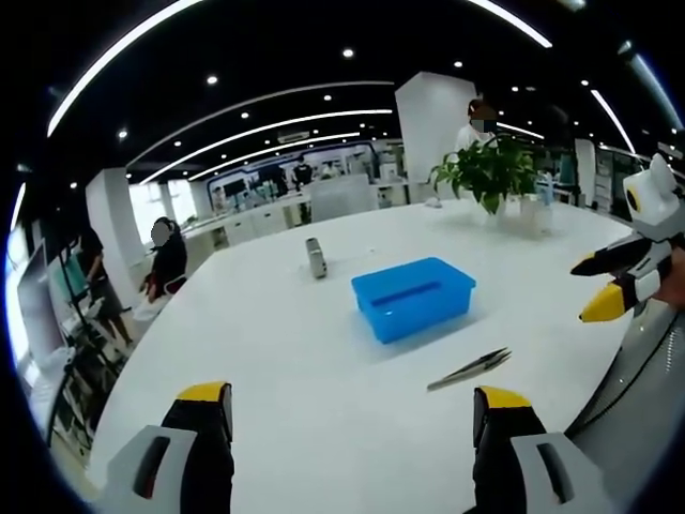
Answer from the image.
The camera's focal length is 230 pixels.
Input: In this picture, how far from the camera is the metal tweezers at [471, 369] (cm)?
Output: Maybe 23.1 cm.
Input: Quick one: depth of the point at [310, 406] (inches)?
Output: I'd say 8.9 in.
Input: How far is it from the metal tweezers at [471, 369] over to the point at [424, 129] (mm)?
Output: That's roughly 3680 mm.
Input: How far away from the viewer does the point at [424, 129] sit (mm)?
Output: Estimated at 2838 mm.
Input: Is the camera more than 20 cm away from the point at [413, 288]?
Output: yes
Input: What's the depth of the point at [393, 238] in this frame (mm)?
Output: Its depth is about 702 mm.
